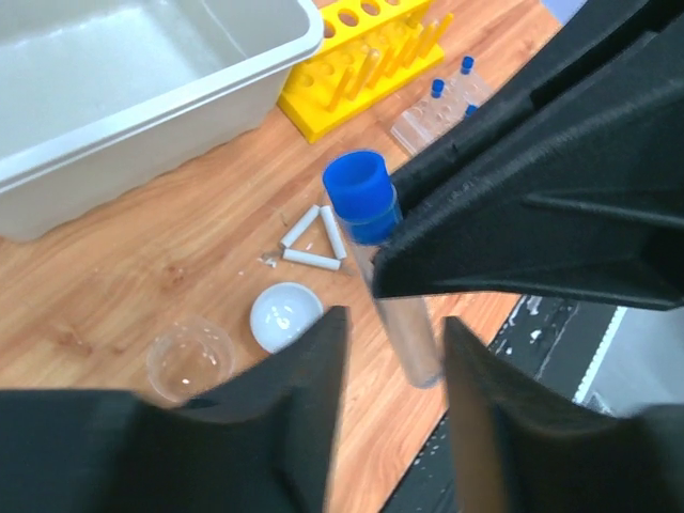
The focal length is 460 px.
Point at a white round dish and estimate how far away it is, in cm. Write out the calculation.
Location: (285, 314)
Edges: (255, 339), (308, 287)
Size in the image = sqrt((308 - 255)^2 + (339 - 287)^2) = 74 px
True size: about 6.4 cm
Distance = focal length * true size / size in the image = 460 * 6.4 / 74 = 39.8 cm
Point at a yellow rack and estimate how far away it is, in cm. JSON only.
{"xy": [371, 53], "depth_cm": 44.6}
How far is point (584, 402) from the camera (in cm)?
52.9
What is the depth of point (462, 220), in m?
0.093
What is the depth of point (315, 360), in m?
0.100
